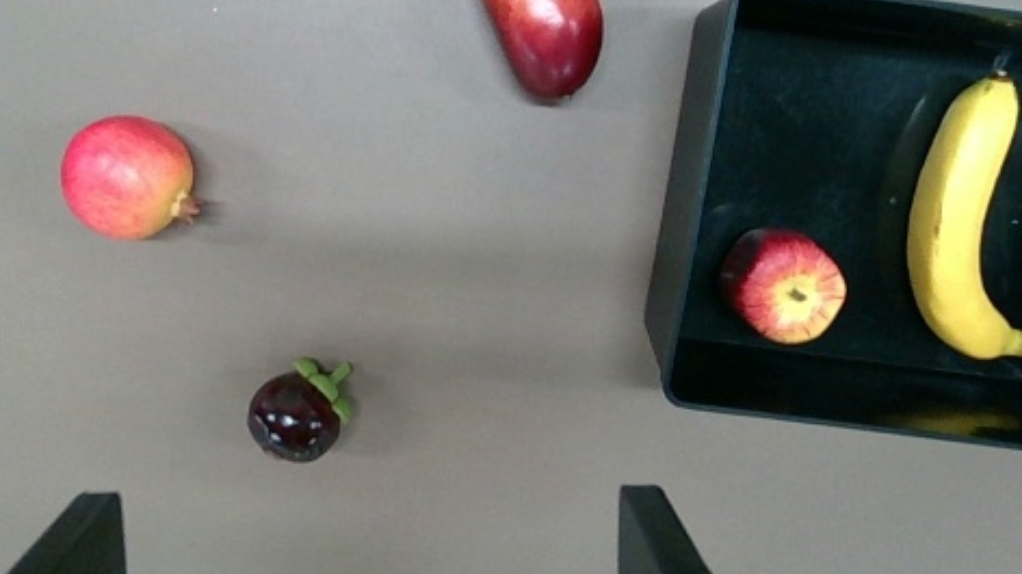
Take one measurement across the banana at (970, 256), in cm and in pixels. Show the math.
Real size ~ 16.8 cm
Edges: (953, 101), (982, 359)
Apparent size = sqrt((982 - 953)**2 + (359 - 101)**2) = 260 px
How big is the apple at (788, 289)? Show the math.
Real size ~ 7.3 cm
Edges: (738, 239), (827, 328)
Apparent size = sqrt((827 - 738)**2 + (328 - 239)**2) = 126 px
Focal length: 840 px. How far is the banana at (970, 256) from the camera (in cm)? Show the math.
Depth = focal length * real size / apparent size = 840 * 16.8 / 260 = 54.3 cm
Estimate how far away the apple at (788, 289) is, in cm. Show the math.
Depth = focal length * real size / apparent size = 840 * 7.3 / 126 = 48.7 cm
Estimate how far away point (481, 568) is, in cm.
60.5
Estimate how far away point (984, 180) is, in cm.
51.4
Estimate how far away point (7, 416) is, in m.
0.598
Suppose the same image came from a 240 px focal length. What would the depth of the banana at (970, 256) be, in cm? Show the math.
Depth = focal length * real size / apparent size = 240 * 16.8 / 260 = 15.5 cm
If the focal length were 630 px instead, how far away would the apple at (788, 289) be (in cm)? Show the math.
Depth = focal length * real size / apparent size = 630 * 7.3 / 126 = 36.5 cm
